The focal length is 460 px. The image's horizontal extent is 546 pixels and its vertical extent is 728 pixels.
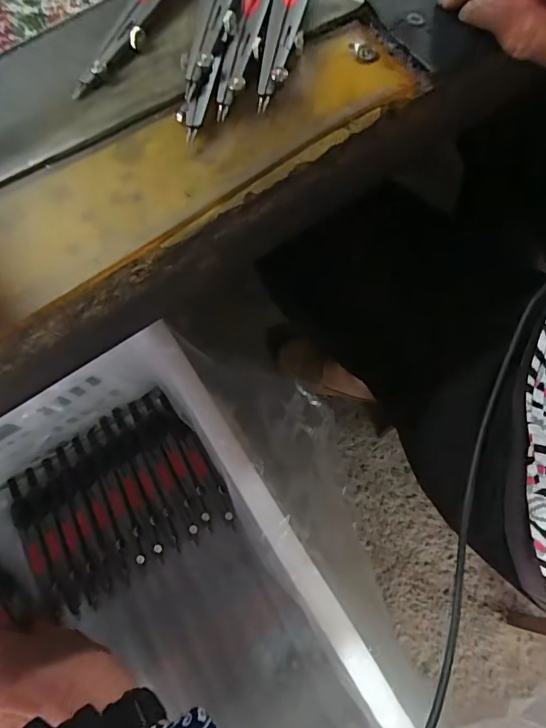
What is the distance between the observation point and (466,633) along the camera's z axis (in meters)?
0.70

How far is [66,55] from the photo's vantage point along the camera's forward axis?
0.21m

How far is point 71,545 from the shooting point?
38.9 centimetres

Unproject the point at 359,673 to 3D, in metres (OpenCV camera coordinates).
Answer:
(0.047, 0.168, 0.240)

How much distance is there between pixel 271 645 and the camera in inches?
14.22

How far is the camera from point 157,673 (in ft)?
1.16

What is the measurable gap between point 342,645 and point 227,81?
0.908ft

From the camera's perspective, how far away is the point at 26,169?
194 mm

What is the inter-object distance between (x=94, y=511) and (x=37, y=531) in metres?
0.05

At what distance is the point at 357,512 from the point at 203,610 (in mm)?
443

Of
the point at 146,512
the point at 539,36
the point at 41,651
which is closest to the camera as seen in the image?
the point at 539,36

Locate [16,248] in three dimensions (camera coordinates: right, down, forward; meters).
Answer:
(-0.099, -0.044, 0.188)

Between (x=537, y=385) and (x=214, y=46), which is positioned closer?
(x=214, y=46)

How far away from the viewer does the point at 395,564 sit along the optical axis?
0.74m

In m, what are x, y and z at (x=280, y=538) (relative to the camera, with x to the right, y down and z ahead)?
(0.005, 0.101, 0.264)

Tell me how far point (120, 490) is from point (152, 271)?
268 millimetres

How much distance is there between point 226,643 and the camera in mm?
359

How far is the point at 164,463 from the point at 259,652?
17.0 centimetres

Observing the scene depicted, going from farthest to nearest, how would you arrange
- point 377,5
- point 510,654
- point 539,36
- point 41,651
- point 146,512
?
point 510,654 > point 146,512 > point 41,651 > point 377,5 > point 539,36

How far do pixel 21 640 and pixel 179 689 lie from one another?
11.9 cm

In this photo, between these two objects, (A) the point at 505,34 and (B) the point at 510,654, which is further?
(B) the point at 510,654

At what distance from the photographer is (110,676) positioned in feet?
0.98

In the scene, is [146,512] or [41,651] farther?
[146,512]
